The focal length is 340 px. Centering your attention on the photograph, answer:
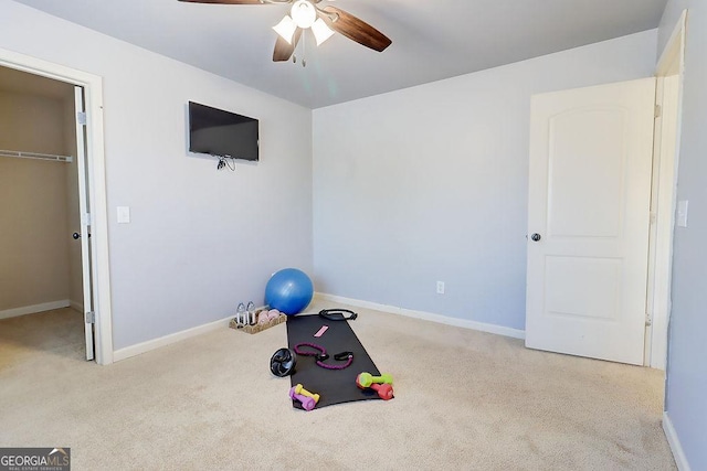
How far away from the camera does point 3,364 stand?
245 centimetres

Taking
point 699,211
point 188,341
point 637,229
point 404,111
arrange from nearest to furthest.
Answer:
point 699,211, point 637,229, point 188,341, point 404,111

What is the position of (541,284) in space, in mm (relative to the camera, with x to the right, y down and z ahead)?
(1517, 391, 2715)

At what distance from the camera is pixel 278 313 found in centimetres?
343

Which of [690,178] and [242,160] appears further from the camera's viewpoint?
[242,160]

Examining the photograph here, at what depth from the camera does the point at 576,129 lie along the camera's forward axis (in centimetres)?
254

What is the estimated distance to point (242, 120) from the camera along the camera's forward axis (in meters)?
3.37

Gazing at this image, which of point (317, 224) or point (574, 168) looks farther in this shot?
point (317, 224)

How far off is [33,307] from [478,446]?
4.69m

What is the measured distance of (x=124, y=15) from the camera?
2229 millimetres

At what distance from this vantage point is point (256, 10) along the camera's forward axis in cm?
214

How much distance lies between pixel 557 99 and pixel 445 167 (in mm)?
1077

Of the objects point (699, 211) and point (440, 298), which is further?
point (440, 298)

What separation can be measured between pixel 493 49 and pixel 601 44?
2.63 feet

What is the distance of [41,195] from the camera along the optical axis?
382 centimetres

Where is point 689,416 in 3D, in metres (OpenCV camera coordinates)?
(1.40, 0.75, 1.40)

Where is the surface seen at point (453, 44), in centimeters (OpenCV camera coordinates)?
(77, -148, 261)

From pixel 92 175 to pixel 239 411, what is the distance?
1.99 m

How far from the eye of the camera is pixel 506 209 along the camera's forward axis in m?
3.07

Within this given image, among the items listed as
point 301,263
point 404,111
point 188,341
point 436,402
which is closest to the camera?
point 436,402

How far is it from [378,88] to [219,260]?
2.42 metres

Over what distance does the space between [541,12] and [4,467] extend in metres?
3.80

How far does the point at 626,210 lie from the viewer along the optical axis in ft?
7.98
